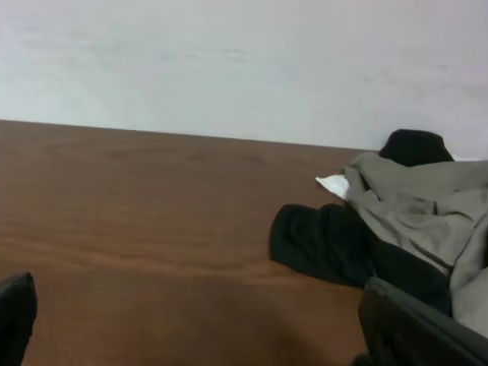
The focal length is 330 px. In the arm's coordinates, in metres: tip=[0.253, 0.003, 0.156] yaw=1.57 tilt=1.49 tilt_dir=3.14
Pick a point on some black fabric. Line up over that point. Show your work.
Black fabric: at (329, 244)
Spot straight below the gripper: below the picture
Gap right in the picture ≈ 0.141 m
Gap up in the picture ≈ 0.204 m
Picture right, in the arm's axes = (cos(yaw), sin(yaw)) = (cos(1.57), sin(1.57)) = (0.001, 1.000)
Picture up, in the arm's axes = (-sin(yaw), cos(yaw)) = (-1.000, 0.001)
Move = gap right · picture right + gap up · picture up = 0.141 · (0.001, 1.000) + 0.204 · (-1.000, 0.001) = (-0.204, 0.141) m
Target = tip + move = (0.253, 0.003) + (-0.204, 0.141) = (0.049, 0.144) m
Distance to move = √((-0.204)² + 0.141²) = 0.248 m
Lined up before moving (within 0.02 m)? 0.248 ≥ 0.02, so no
